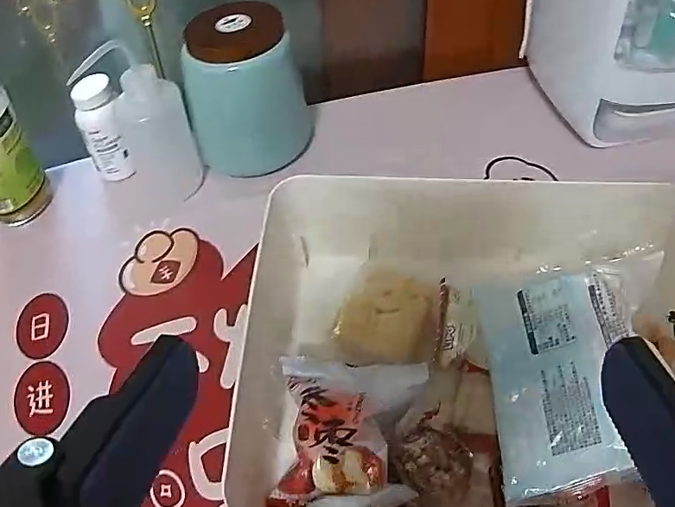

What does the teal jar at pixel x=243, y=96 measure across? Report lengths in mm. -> Roughly 100 millimeters.
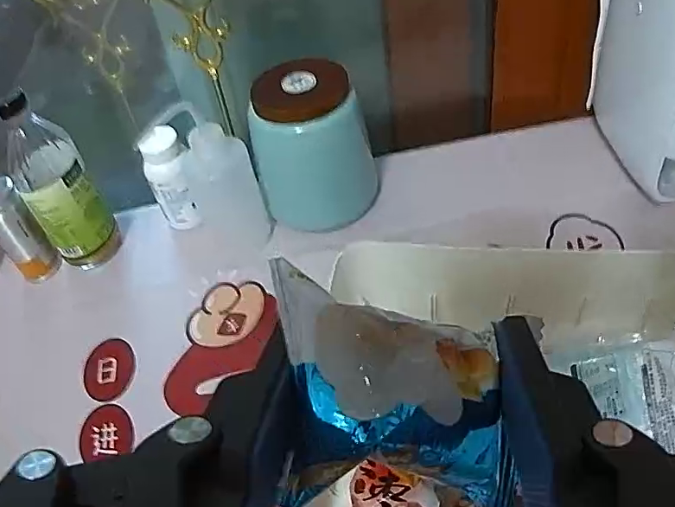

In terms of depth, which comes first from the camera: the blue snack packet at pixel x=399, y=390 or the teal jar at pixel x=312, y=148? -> The blue snack packet.
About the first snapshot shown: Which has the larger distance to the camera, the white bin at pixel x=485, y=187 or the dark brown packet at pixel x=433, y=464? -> The white bin.
